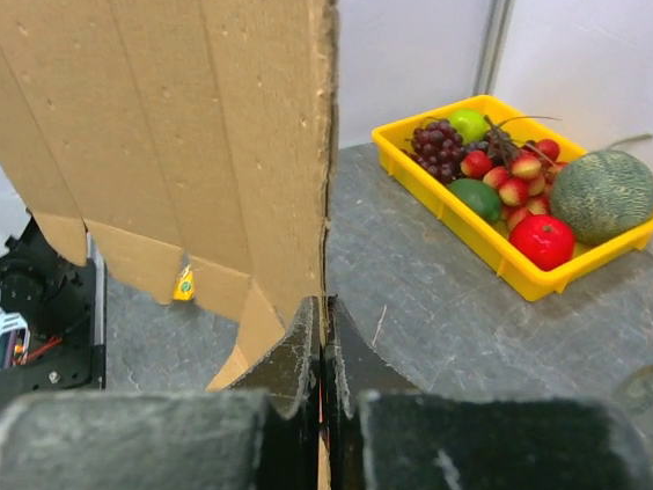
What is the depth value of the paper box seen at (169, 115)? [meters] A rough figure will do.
Looks like 0.26m.
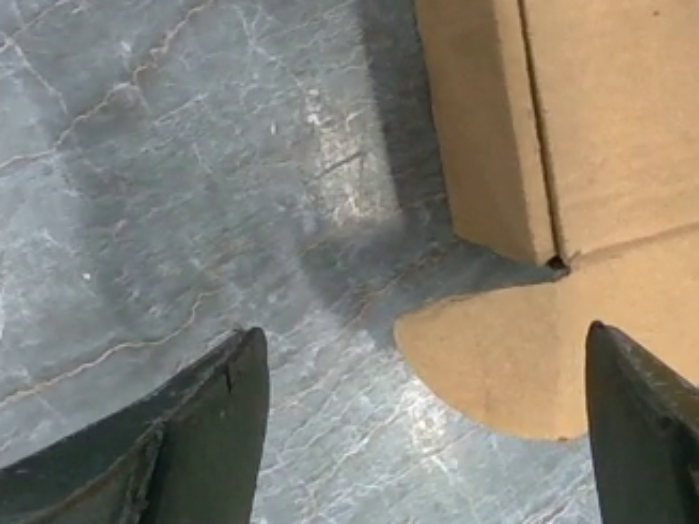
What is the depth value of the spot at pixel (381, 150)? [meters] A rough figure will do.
Looks like 0.22m.
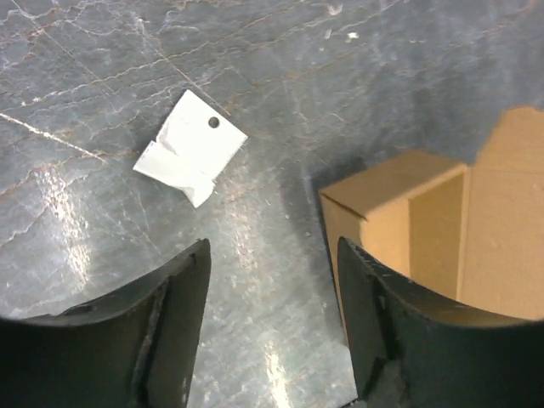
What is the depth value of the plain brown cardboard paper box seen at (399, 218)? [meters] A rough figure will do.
Looks like 0.31m.
